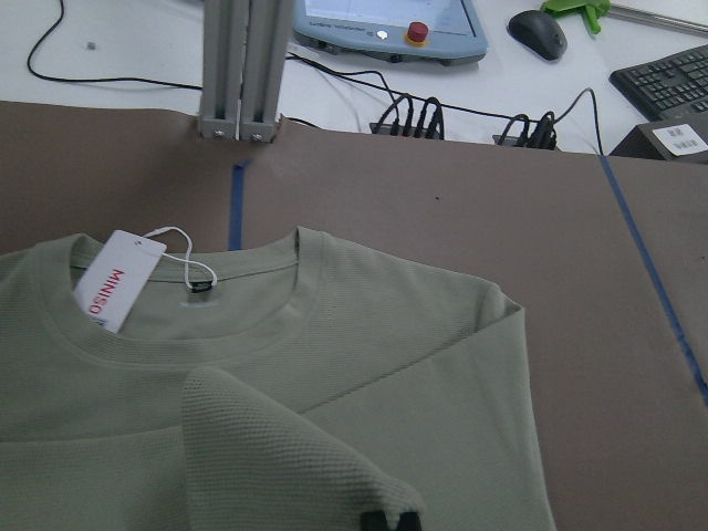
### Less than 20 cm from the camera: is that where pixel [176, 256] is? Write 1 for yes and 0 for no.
0

